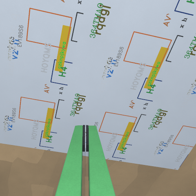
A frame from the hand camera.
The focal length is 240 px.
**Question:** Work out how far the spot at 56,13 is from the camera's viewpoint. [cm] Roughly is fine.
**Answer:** 18 centimetres

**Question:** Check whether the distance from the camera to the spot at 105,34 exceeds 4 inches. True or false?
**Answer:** true

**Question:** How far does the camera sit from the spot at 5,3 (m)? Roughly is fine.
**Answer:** 0.17 metres

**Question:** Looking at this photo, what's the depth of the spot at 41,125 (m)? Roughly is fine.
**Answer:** 0.23 metres

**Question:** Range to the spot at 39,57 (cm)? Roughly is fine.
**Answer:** 19 centimetres

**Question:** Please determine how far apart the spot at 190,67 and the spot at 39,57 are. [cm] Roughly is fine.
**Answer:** 13 centimetres

